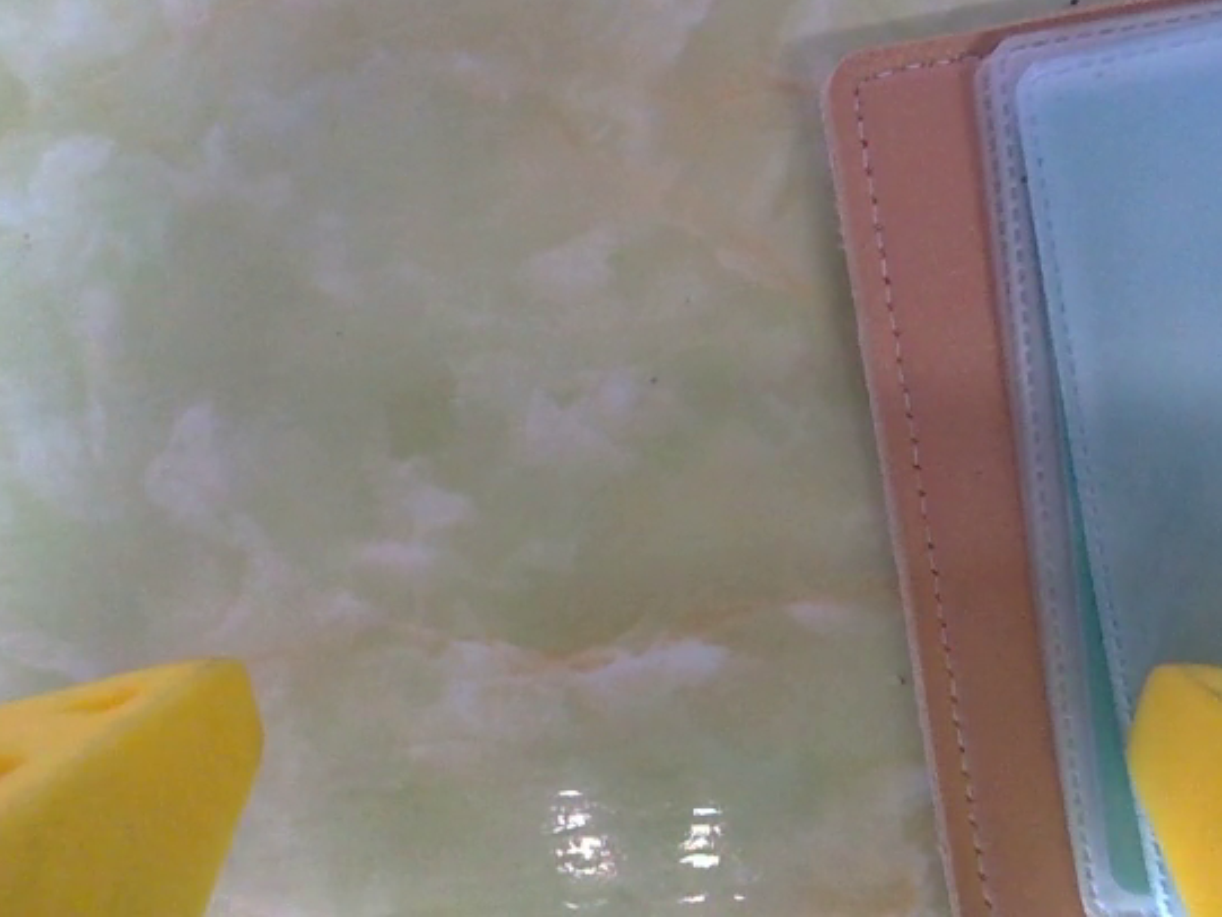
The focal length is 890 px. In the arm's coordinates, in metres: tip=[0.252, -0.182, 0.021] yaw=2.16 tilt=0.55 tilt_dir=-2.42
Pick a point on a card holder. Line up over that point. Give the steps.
Card holder: pixel (945, 511)
Where the gripper would land: (702, 628)
Offset right in the image ≈ 0.028 m
Offset up in the image ≈ 0.015 m
Image right, in the arm's axes = (cos(yaw), sin(yaw)) = (cos(2.16), sin(2.16)) = (-0.556, 0.831)
Image up, in the arm's axes = (-sin(yaw), cos(yaw)) = (-0.831, -0.556)
Move = offset right × image right + offset up × image up = 0.028 × (-0.556, 0.831) + 0.015 × (-0.831, -0.556) = (-0.028, 0.015) m
Goal = tip + move = (0.252, -0.182) + (-0.028, 0.015) = (0.224, -0.167) m
Length of the move = √((-0.028)² + 0.015²) = 0.032 m
Lined up already (within 0.02 m)? 0.032 ≥ 0.02, so no
